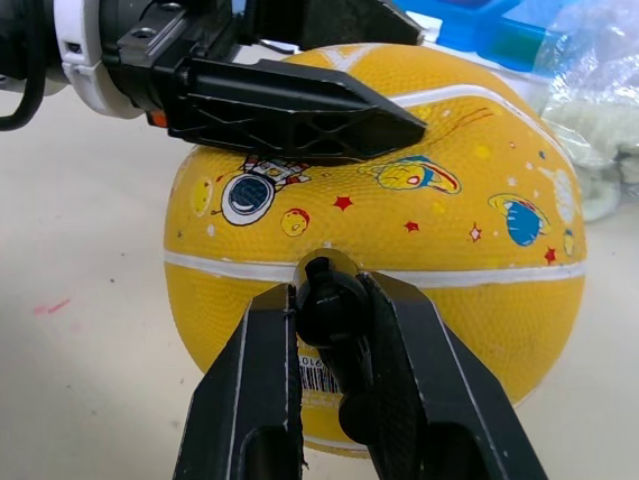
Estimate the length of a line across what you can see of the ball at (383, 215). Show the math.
True size ~ 13.7 cm
Edge pixels: (171, 194), (584, 236)
Size in pixels = sqrt((584 - 171)**2 + (236 - 194)**2) = 415 px
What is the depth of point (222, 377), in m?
0.068
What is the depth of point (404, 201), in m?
0.124
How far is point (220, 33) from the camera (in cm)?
15.5
